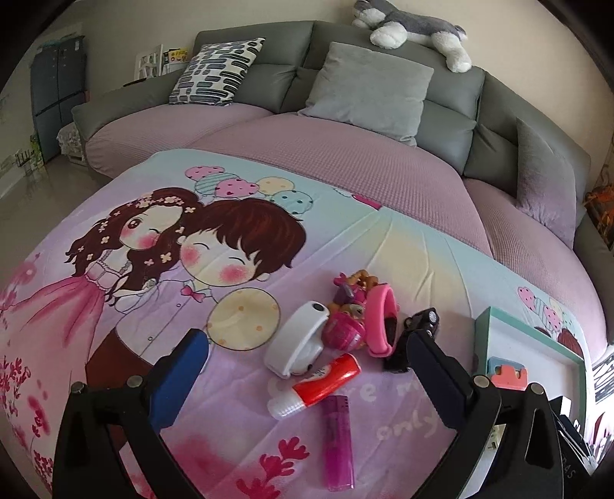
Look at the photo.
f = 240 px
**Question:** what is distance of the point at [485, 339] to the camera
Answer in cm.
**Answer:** 18.2 cm.

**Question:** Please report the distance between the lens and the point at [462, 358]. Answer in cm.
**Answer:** 19.4 cm.

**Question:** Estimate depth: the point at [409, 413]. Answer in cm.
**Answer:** 15.9 cm.

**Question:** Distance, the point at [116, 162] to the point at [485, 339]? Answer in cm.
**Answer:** 105.7 cm.

